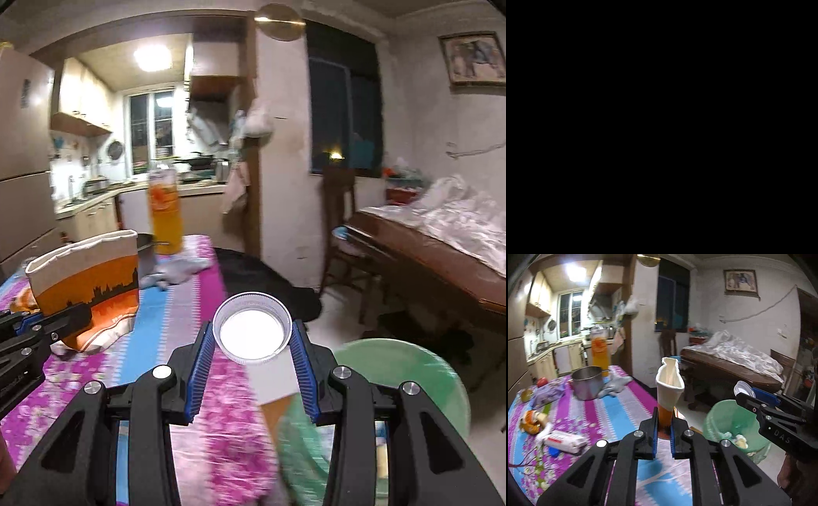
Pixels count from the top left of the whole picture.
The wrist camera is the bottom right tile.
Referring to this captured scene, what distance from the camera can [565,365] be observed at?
6.873 feet

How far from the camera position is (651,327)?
1.474 metres

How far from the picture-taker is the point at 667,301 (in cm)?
151.5

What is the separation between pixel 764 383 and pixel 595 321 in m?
3.509

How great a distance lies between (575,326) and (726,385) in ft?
12.016

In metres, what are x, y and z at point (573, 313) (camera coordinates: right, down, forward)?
(-2.497, -1.875, 2.109)

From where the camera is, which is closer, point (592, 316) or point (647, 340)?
point (647, 340)

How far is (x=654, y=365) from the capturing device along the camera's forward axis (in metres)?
1.760

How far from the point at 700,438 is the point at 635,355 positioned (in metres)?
1.521

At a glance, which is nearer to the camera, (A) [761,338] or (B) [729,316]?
(A) [761,338]

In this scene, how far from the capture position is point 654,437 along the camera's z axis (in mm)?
78

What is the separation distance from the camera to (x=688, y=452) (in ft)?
0.210

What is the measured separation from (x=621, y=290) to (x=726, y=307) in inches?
64.08

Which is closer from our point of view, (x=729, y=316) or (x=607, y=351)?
(x=607, y=351)

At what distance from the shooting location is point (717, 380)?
74.2 cm

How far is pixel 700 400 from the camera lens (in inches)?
52.87

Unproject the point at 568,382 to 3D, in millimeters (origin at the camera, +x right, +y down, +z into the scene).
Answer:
(-424, 0, 398)
